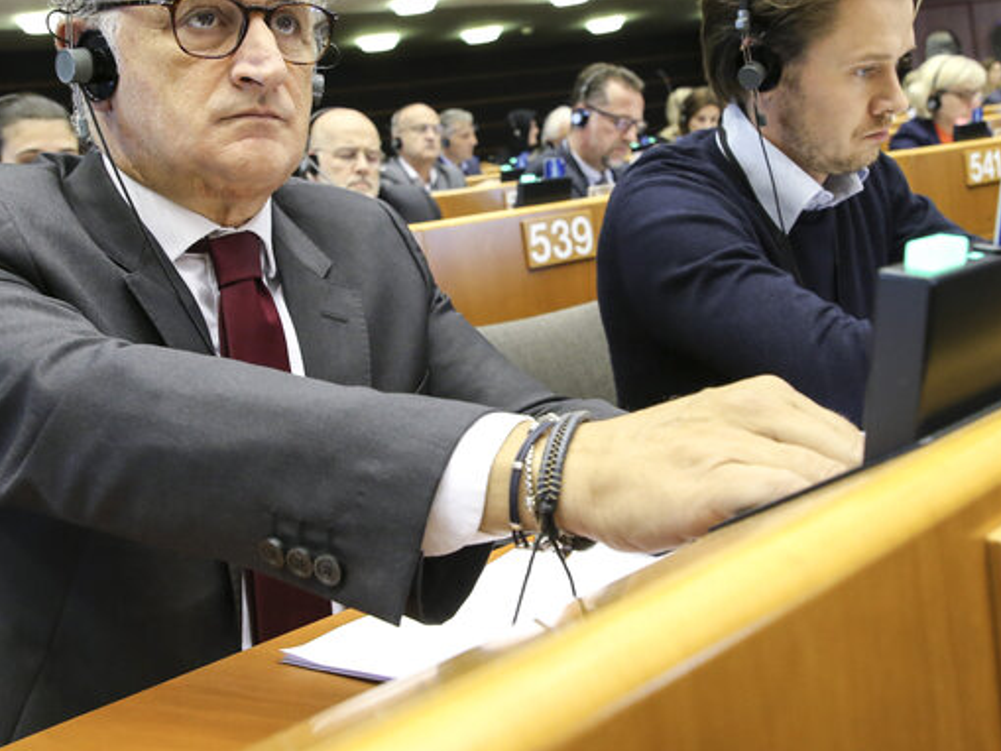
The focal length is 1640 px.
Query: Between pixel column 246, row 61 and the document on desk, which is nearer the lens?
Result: The document on desk.
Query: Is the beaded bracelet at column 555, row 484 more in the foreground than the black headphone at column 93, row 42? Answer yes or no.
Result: Yes.
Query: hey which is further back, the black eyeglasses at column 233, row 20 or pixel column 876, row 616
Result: The black eyeglasses at column 233, row 20.
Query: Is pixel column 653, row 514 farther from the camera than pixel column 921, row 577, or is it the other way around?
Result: Pixel column 653, row 514.
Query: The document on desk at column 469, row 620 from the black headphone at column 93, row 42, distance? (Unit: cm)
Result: 44.0 cm.
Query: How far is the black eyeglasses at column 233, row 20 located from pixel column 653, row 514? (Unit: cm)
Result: 48.7 cm.
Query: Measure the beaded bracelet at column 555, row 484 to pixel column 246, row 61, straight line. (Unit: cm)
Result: 40.4 cm.
